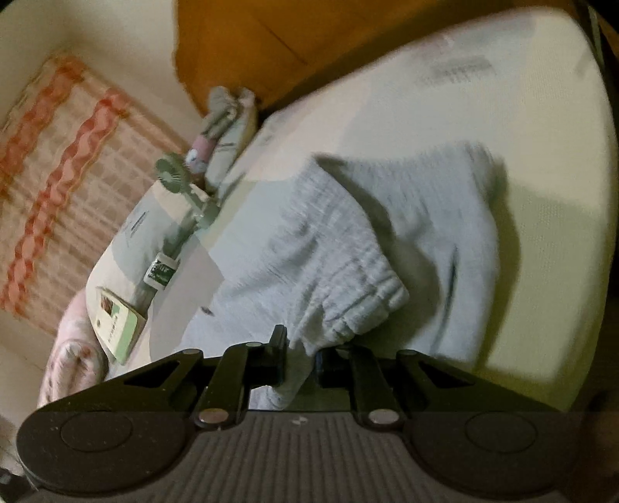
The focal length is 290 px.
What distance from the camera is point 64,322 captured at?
90.9 cm

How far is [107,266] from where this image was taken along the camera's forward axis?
31.18 inches

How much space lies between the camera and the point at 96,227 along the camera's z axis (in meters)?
2.007

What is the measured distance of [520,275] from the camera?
0.102 metres

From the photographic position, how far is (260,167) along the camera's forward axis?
0.591m

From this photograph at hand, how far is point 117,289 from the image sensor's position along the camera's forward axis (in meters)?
0.760

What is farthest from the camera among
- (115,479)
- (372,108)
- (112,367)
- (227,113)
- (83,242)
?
(83,242)

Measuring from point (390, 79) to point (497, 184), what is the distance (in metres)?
0.304

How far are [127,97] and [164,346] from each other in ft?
8.186

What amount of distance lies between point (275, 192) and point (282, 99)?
0.556 m

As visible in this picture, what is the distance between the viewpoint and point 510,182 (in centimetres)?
12.4

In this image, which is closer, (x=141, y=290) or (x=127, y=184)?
(x=141, y=290)

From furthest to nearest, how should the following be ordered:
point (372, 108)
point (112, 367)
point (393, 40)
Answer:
point (112, 367) → point (393, 40) → point (372, 108)

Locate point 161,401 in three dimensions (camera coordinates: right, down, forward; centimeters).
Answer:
(-3.5, 3.4, 6.1)

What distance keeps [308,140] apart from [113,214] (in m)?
2.293

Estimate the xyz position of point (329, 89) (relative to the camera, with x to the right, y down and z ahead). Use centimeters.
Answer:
(6.5, -40.3, 56.8)

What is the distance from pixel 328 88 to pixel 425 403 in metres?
0.686

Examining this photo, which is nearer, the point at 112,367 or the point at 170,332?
the point at 170,332

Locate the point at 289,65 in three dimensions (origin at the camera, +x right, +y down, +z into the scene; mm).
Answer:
(-31, -543, 644)

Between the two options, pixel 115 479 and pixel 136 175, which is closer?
pixel 115 479

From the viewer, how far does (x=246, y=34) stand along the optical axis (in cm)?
60.9

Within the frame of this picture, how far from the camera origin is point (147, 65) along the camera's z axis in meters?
1.538

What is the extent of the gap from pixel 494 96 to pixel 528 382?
20.5 centimetres
